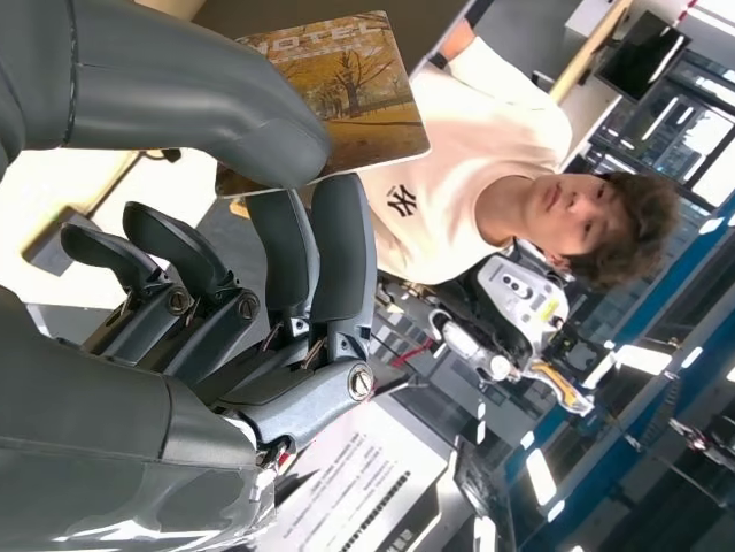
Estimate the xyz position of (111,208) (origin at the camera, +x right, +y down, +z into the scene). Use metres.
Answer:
(-0.293, -0.077, 0.542)

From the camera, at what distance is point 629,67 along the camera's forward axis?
2800 millimetres

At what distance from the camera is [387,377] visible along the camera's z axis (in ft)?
11.738

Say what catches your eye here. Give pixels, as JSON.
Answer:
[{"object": "room key card", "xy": [356, 81]}]

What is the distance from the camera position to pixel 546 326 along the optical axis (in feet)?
6.606

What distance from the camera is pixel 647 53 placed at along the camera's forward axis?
109.94 inches

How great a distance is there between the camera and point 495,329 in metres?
2.050

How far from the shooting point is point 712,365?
153.07 inches

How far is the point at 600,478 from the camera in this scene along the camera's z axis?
405.1 cm

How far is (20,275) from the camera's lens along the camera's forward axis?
1.600 ft

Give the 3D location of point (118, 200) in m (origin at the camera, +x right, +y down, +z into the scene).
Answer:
(-0.286, -0.087, 0.546)
